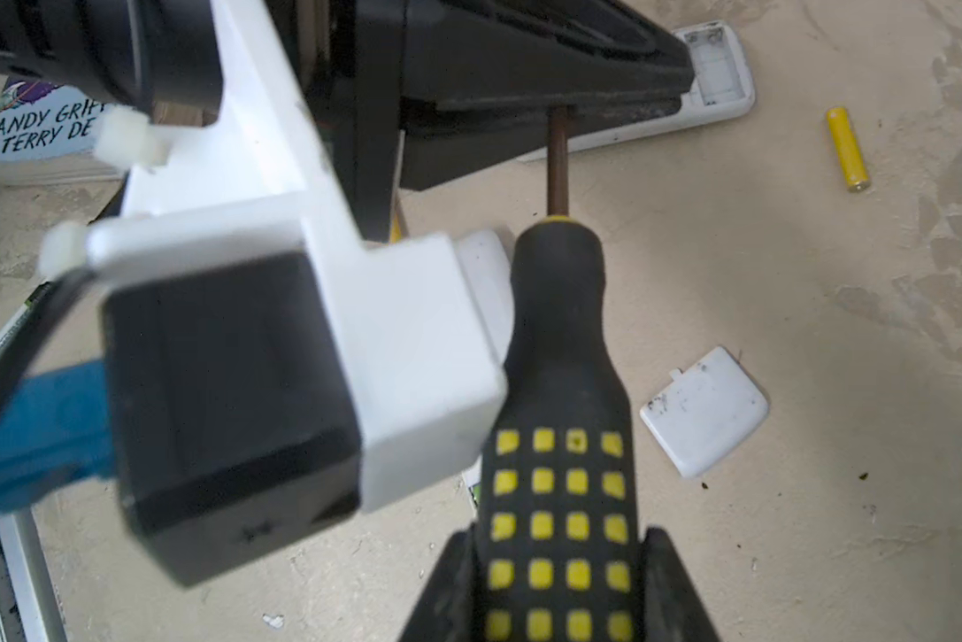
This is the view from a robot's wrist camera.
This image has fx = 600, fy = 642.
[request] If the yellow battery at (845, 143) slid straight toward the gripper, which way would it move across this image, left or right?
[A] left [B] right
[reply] A
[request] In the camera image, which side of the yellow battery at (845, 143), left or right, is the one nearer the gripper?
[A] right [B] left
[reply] B
